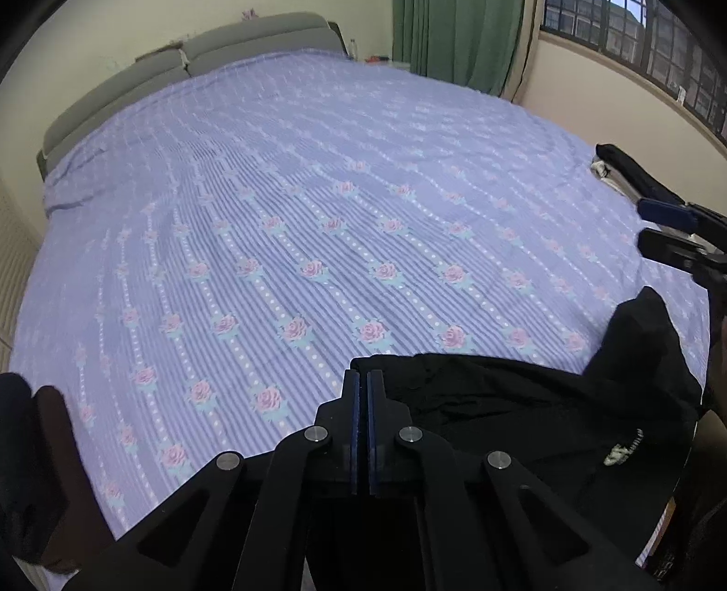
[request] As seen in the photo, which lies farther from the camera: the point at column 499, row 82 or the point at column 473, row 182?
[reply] the point at column 499, row 82
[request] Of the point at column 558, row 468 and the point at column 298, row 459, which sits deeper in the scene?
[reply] the point at column 558, row 468
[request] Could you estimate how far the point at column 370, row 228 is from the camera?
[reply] 30.4 cm
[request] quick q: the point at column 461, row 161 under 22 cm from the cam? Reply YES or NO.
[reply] NO
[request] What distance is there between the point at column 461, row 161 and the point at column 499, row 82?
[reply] 146.8 cm
